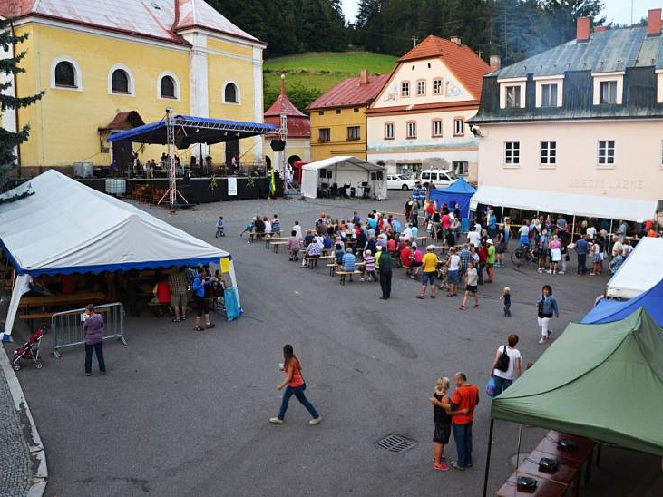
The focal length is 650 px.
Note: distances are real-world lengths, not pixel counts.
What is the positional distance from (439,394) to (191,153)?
35.9 m

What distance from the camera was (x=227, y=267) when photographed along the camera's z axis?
628 inches

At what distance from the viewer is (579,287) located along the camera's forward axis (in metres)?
20.2

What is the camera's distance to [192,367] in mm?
12590

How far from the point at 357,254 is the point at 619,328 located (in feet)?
49.2

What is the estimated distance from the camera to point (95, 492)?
805 centimetres

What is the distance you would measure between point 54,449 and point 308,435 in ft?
11.9

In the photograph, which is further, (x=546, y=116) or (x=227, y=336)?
(x=546, y=116)

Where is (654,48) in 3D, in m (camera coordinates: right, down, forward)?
(14.88, -9.22, 30.16)

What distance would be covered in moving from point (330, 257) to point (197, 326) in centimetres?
779

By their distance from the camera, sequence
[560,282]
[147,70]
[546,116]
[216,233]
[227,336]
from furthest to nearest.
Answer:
[147,70], [546,116], [216,233], [560,282], [227,336]

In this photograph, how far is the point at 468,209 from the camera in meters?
29.8

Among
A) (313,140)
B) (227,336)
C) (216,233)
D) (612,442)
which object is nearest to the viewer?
(612,442)

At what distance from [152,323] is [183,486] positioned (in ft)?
26.3

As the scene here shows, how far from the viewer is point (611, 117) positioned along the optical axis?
29792mm

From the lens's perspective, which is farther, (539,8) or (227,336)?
(539,8)

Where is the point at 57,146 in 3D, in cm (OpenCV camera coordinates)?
(-1503, -560, 3556)

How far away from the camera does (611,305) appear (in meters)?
12.0

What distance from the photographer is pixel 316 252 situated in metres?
21.6

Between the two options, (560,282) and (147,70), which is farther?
(147,70)

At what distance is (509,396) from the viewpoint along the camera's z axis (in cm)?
760

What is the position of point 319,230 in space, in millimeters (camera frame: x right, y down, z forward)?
(-437, -655, 24075)

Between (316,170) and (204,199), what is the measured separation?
727 cm
